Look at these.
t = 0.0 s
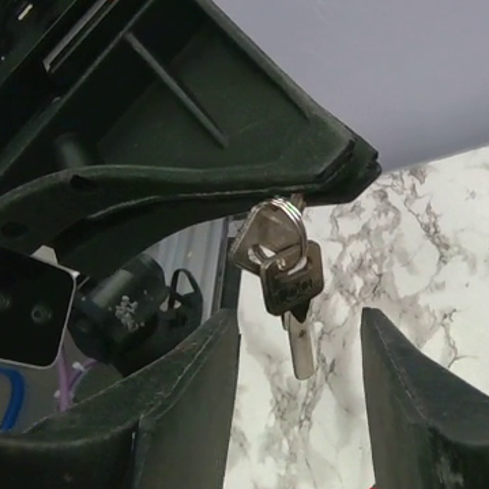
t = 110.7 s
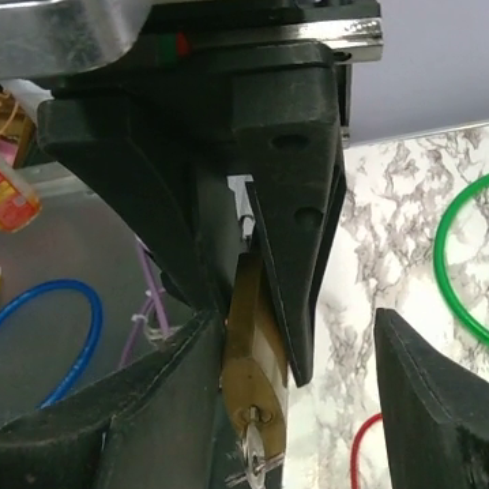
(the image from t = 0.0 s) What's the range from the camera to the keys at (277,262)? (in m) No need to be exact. 0.13
